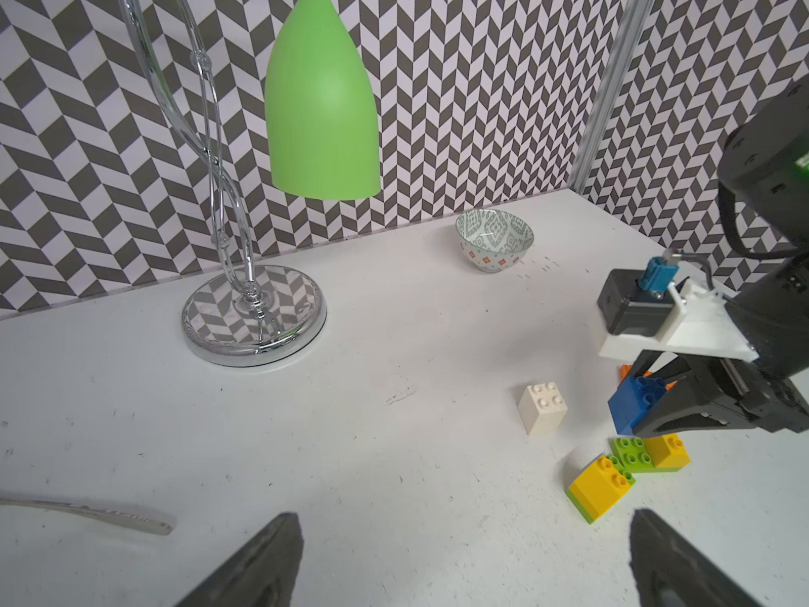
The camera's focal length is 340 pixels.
How far must the end effector travel sideways and vertically to aim directly at the thin pale plastic fork (metres)? Tell me briefly. -> 0.231m left and 0.137m down should do it.
Quick one: fingertip distance to the white brick at (x=543, y=408) (metres)? Tell me briefly. -> 0.243m, roughly.
Tell me the sideways offset of the blue brick at (x=629, y=405) relative to the end effector. Give it in metres. Tell me briefly. -> My estimate is 0.156m right.
